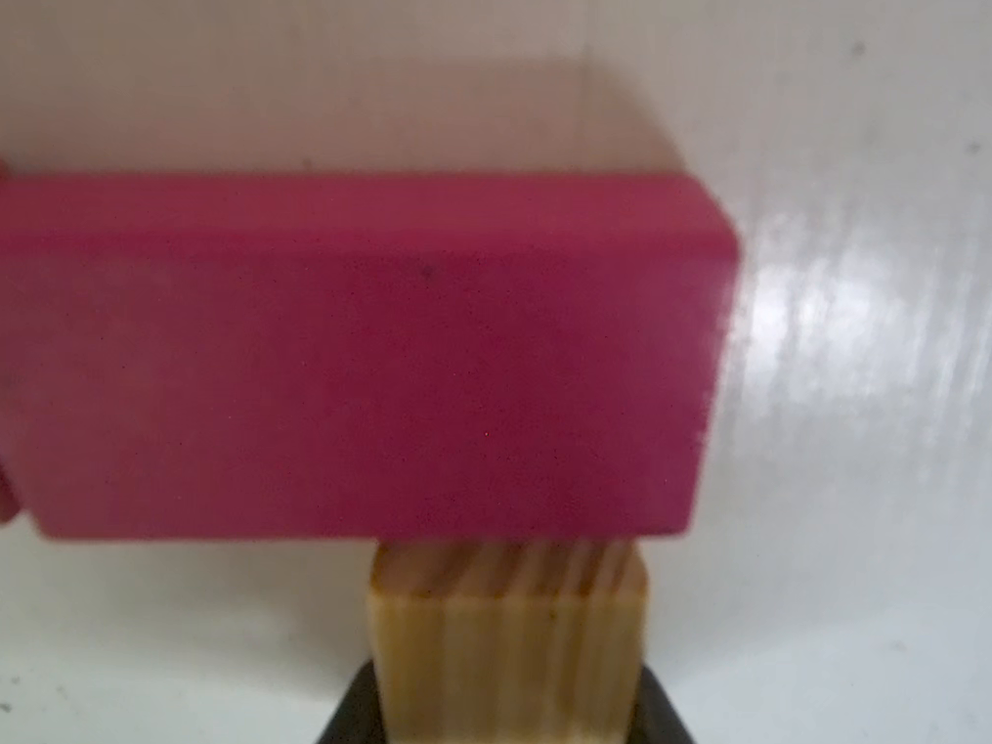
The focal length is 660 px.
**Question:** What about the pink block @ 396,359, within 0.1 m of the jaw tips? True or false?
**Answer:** True.

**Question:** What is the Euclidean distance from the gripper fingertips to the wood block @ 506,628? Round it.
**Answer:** 0.04 m.

